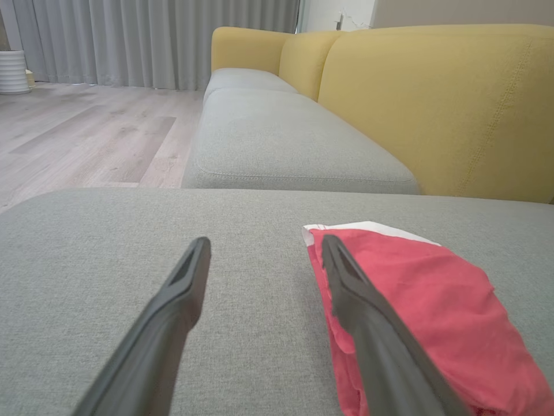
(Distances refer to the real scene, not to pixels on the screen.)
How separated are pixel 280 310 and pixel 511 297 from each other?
0.232 metres

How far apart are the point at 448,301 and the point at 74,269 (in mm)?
318

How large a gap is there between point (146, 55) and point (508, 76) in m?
3.616

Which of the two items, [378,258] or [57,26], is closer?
[378,258]

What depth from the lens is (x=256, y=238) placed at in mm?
319

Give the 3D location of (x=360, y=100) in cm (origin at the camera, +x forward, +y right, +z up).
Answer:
(109.0, 31.5, 40.5)

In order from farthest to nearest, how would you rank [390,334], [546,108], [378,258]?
[546,108] → [378,258] → [390,334]

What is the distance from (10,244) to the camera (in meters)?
0.281

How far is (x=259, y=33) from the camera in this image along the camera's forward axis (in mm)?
2546

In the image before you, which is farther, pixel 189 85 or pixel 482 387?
pixel 189 85

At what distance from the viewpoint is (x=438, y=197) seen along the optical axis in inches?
19.79

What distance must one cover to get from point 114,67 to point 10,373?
388.0 cm

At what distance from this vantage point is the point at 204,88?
135.05 inches

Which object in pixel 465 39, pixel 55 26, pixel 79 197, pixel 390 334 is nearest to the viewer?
pixel 390 334

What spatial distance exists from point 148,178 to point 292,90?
1.009 meters

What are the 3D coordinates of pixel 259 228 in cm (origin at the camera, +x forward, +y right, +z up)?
(33.8, -2.1, -2.5)

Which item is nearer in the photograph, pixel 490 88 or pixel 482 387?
pixel 482 387

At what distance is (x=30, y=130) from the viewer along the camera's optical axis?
65.46 inches

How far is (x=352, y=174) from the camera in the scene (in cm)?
64.3

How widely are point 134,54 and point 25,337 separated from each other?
149.17 inches

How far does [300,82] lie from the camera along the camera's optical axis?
1866mm

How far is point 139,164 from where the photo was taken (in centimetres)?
138.2

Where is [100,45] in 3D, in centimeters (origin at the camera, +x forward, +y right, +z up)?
(307.3, -197.6, 182.1)
